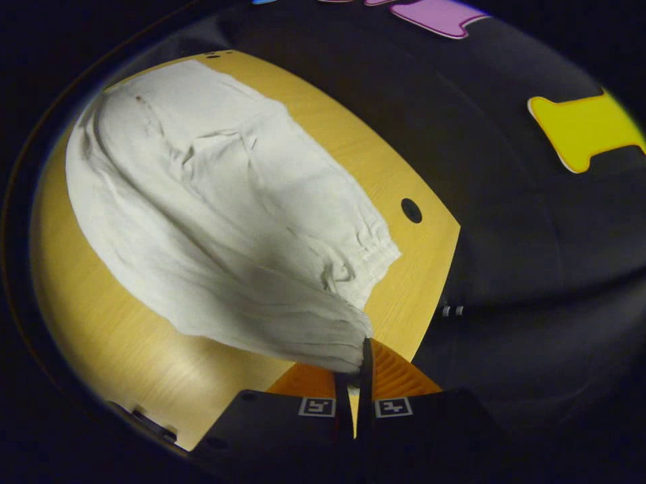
depth at the surface at (479,154)	35.1 cm
depth of the surface at (410,261)	33.4 cm
the surface at (368,312) vs the surface at (468,202) closest	The surface at (368,312)
the surface at (253,179) distance to camera	24.3 cm
which farther the surface at (374,188) or the surface at (186,300)	The surface at (374,188)
